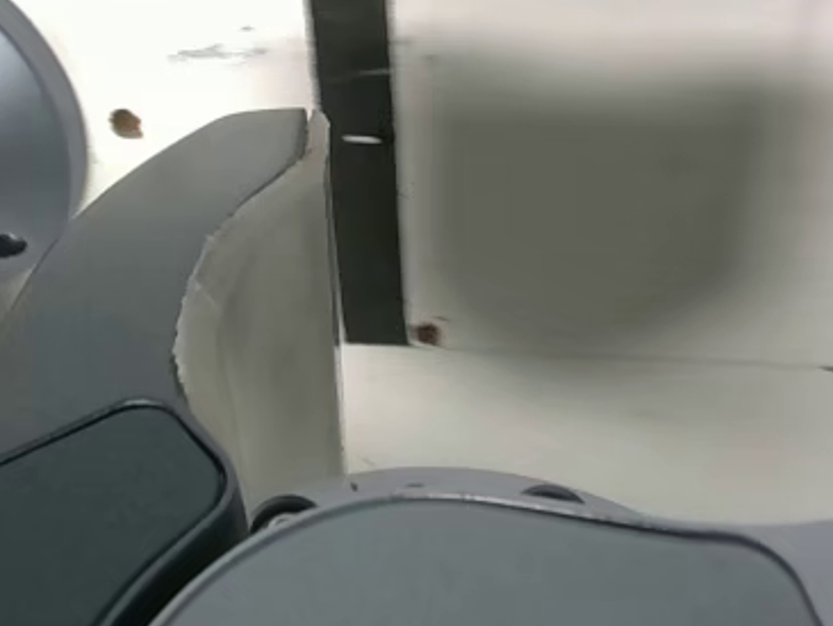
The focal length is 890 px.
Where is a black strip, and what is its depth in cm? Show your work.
Location: (351, 64)
Edges: (315, 73), (390, 68)
Size in the image = √((390 - 315)² + (73 - 68)²) = 75 px
Physical size ≈ 1.8 cm
Depth = focal length · physical size / size in the image = 890 · 1.8 / 75 = 21.4 cm
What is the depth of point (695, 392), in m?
0.253
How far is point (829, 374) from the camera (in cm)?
24.2
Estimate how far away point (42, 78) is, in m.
0.224
